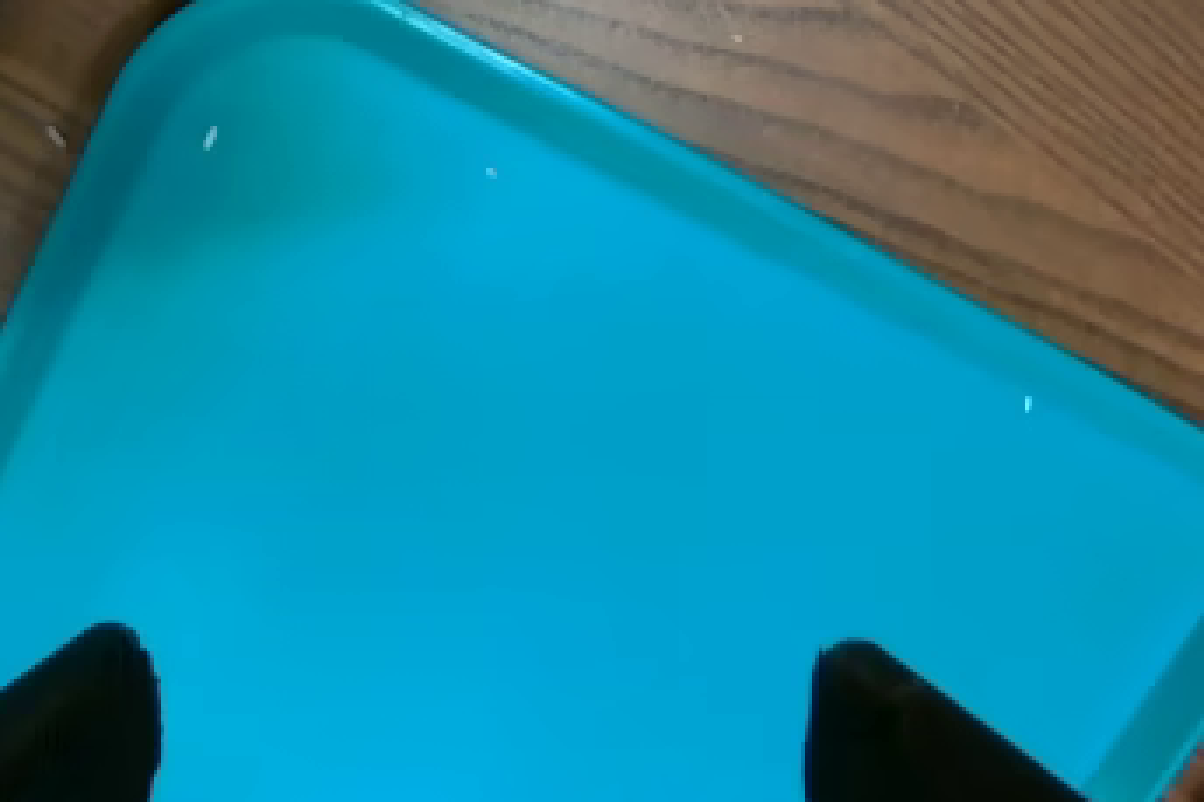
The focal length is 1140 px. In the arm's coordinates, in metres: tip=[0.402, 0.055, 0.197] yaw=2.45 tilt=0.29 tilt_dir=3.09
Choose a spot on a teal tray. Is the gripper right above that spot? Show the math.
Teal tray: pixel (470, 418)
Going straight down, the gripper lands at: (296, 198)
Error right in the image: about 0.043 m
Error up in the image: about -0.063 m
Image right, in the arm's axes = (cos(yaw), sin(yaw)) = (cos(2.45), sin(2.45)) = (-0.770, 0.638)
Image up, in the arm's axes = (-sin(yaw), cos(yaw)) = (-0.638, -0.770)
Move = error right * image right + error up * image up = 0.043 * (-0.770, 0.638) + (-0.063) * (-0.638, -0.770) = (0.007, 0.076) m
Goal = tip + move = (0.402, 0.055) + (0.007, 0.076) = (0.409, 0.131) m
Length of the move = sqrt(0.007^2 + 0.076^2) = 0.076 m
Lined up (within 0.02 m)? 0.076 >= 0.02, so no
